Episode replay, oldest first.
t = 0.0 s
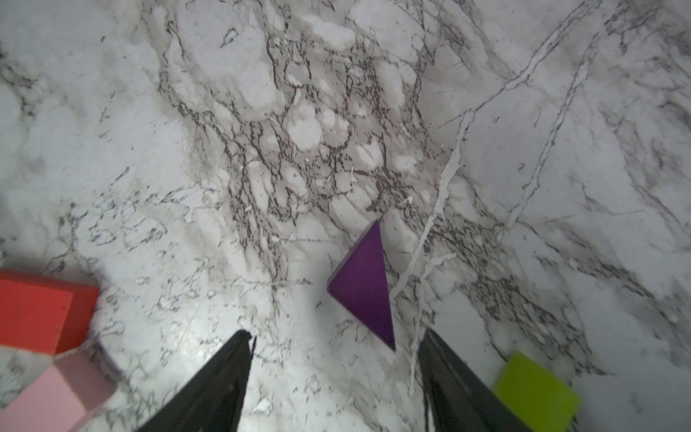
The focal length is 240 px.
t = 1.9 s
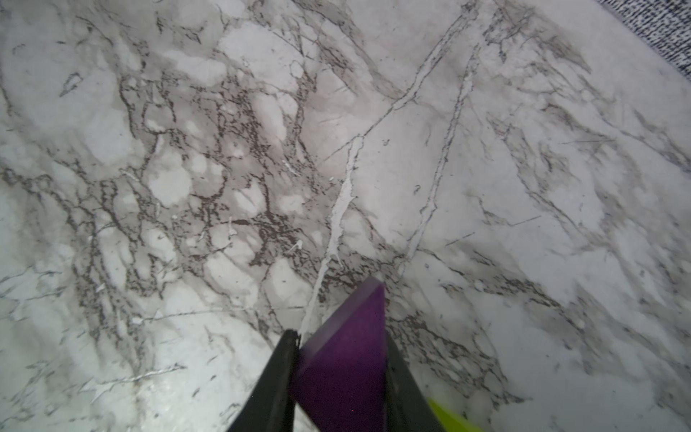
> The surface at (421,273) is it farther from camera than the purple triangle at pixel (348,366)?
yep
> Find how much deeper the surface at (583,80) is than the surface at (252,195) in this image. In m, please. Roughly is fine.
about 0.05 metres
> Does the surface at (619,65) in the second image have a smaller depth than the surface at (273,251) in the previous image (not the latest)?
nope
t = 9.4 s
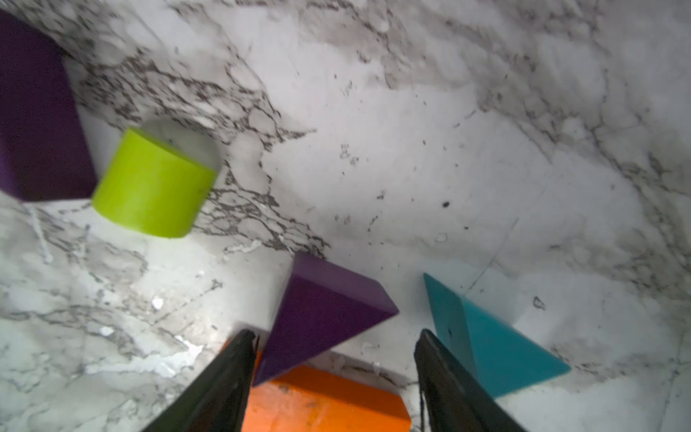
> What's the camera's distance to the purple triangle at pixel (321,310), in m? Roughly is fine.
about 0.09 metres
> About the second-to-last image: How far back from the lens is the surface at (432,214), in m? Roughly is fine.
about 0.15 metres
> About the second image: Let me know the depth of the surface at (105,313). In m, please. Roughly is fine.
about 0.12 metres
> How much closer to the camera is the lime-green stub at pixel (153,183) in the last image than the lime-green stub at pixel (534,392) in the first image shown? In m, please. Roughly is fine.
0.03 metres
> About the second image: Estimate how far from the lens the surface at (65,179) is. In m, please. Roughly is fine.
about 0.13 metres
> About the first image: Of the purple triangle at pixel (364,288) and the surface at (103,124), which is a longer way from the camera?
the surface at (103,124)
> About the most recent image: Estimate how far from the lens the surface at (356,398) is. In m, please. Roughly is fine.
about 0.11 metres
